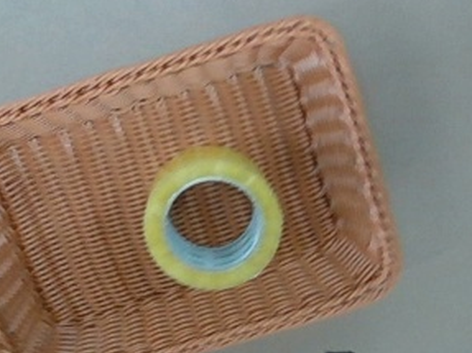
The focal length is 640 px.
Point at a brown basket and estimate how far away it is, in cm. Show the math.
Position in the image: (38, 181)
Edge pixels: (120, 69), (206, 350)
Size in the image = √((206 − 120)² + (350 − 69)²) = 294 px
Real size ≈ 24.1 cm
Distance from the camera = focal length × real size / size in the image = 640 × 24.1 / 294 = 52.5 cm
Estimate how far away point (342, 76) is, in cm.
49.1
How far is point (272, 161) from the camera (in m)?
0.557
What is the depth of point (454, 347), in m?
0.597
